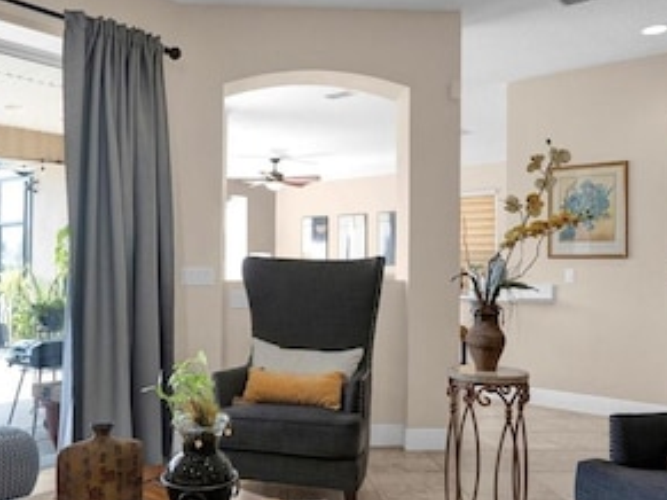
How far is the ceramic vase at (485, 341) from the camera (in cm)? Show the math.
Edges: (485, 304), (485, 372)
Real span: about 26.8 cm
Span in pixels = 372 - 304 = 68 px
Focal length: about 690 px
Depth = focal length * real span / span in pixels = 690 * 26.8 / 68 = 271.9 cm
